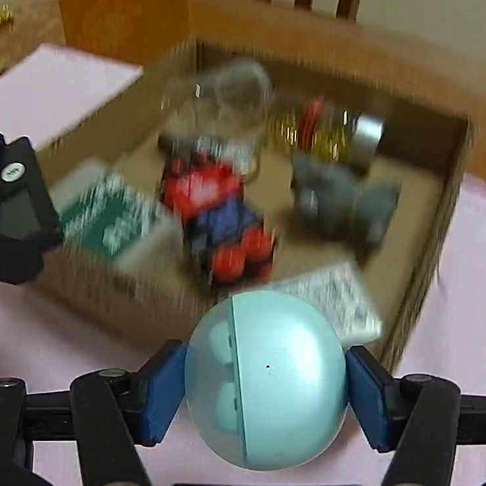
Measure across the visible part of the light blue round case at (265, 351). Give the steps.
Real size ≈ 5.0 cm
Endpoints: (265, 287), (265, 471)
Size in pixels = 471 − 287 = 184 px
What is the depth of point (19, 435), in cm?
7.2
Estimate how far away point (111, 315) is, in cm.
27.6
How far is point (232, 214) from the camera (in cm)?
30.5
